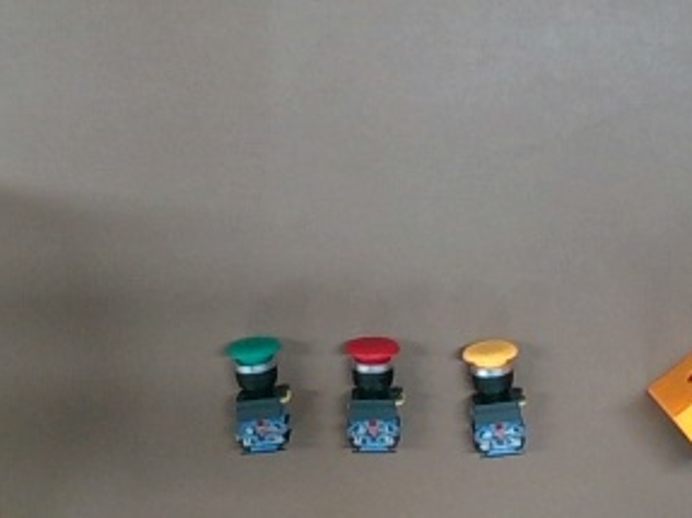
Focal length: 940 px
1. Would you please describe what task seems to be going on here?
Push-button switches seem to be laid out in a row, perhaps ready to be picked up or sorted.
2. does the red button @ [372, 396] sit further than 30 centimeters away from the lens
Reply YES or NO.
YES
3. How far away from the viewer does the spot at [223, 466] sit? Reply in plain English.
70 centimeters, roughly.
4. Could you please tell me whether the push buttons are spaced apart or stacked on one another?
Spaced apart
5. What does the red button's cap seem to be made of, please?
It seems to be made of plastic.
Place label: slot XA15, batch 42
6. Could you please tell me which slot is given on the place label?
Slot XA15
